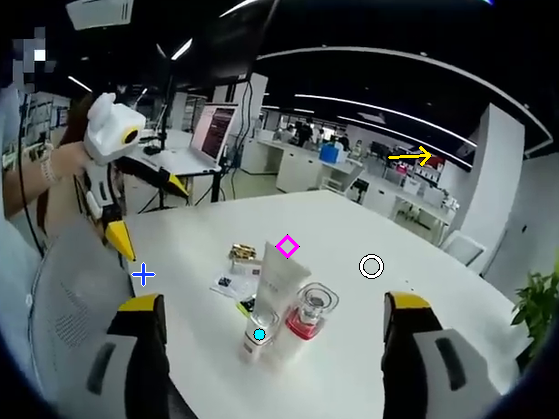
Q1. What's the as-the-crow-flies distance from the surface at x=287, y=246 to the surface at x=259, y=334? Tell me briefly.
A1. 367 millimeters

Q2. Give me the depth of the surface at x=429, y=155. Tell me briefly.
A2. Roughly 4085 millimeters from the viewpoint.

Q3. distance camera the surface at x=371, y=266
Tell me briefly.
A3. It's 526 millimeters away.

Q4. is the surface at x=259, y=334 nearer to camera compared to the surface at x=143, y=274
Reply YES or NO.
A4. YES.

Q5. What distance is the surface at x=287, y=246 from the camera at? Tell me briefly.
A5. About 543 millimeters from the camera.

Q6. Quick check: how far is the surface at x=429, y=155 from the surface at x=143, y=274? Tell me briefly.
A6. Roughly 6150 millimeters in a straight line.

